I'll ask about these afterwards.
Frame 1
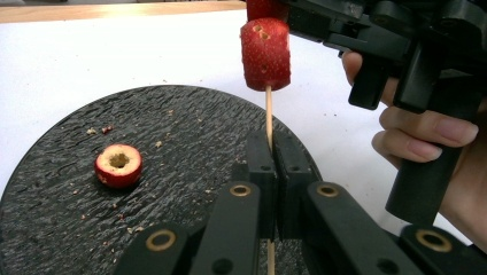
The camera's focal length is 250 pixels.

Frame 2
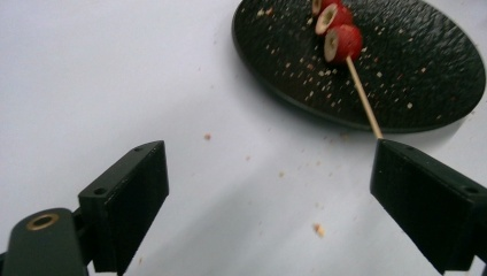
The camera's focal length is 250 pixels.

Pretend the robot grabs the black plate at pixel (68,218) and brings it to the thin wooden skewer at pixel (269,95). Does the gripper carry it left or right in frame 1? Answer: right
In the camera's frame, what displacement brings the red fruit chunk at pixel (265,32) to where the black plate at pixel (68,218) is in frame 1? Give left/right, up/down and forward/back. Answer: left 4 in; down 3 in; forward 2 in
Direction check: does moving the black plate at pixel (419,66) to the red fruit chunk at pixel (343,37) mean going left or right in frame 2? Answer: left
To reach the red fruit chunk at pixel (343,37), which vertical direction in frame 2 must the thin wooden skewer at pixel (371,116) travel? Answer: up
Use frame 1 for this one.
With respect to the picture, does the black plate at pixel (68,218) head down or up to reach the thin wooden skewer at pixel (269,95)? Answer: up
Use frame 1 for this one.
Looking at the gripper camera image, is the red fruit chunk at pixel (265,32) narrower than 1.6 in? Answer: yes
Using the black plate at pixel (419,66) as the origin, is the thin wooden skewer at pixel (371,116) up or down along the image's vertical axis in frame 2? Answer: down
